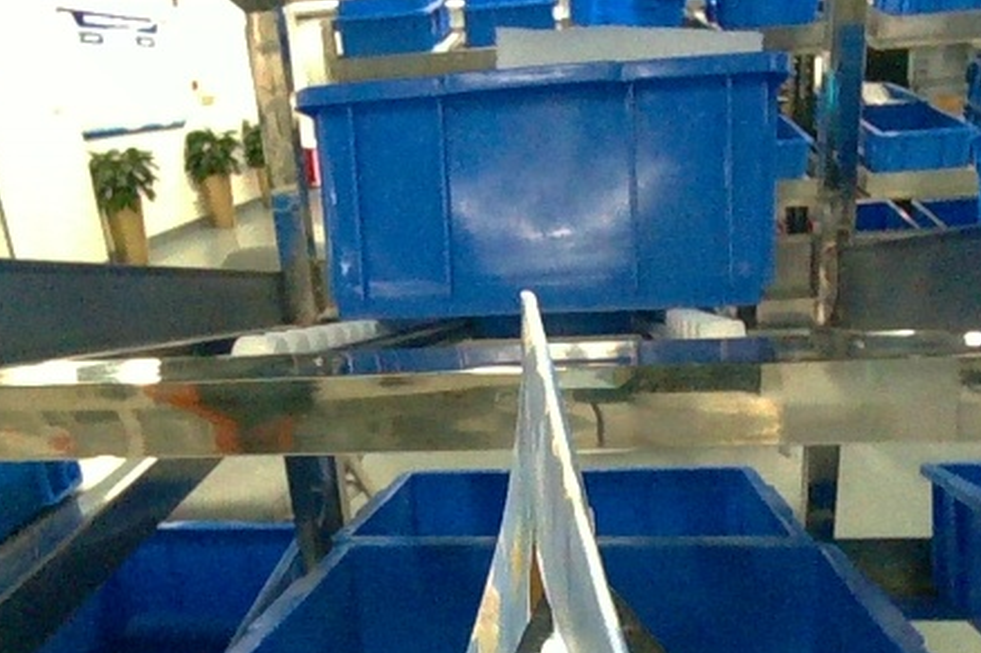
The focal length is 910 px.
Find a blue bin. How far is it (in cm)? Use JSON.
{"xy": [564, 185], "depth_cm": 64.6}
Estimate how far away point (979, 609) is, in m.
0.992
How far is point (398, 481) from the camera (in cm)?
117.5
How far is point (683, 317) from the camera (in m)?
0.661
